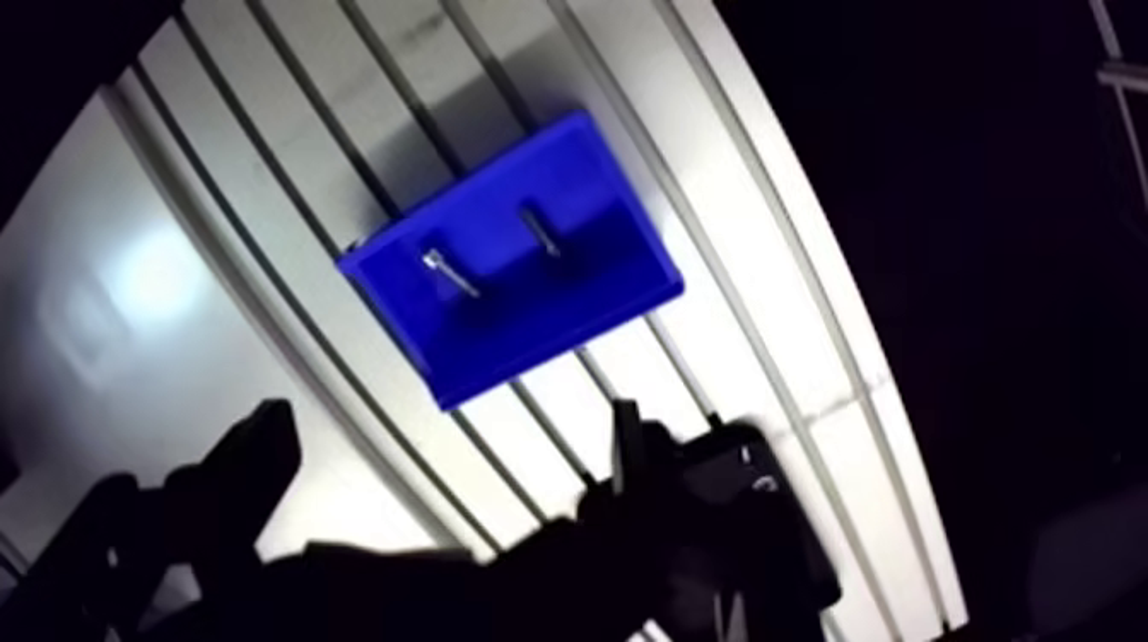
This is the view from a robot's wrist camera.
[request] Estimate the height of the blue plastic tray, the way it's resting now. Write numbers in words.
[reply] three inches
